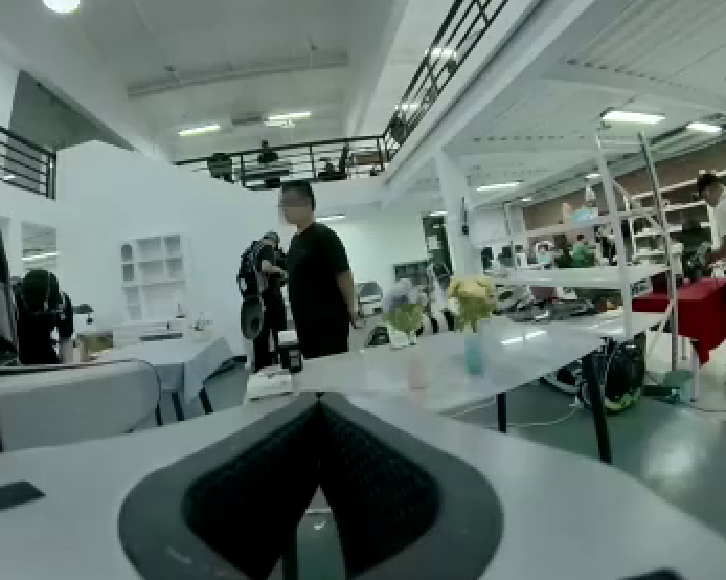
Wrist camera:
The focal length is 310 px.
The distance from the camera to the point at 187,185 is 3.868 metres.
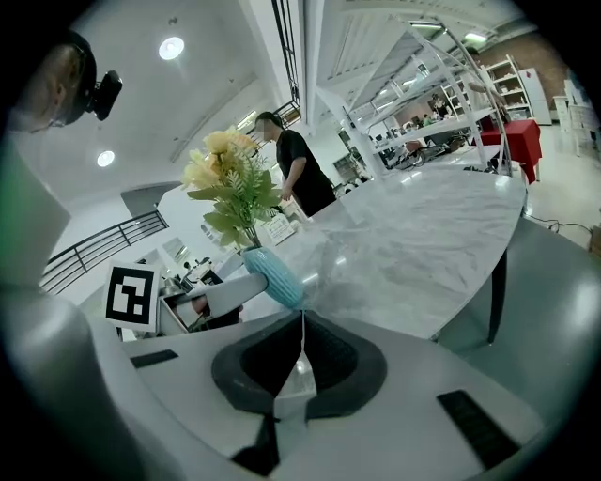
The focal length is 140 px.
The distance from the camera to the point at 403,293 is 0.132 metres.
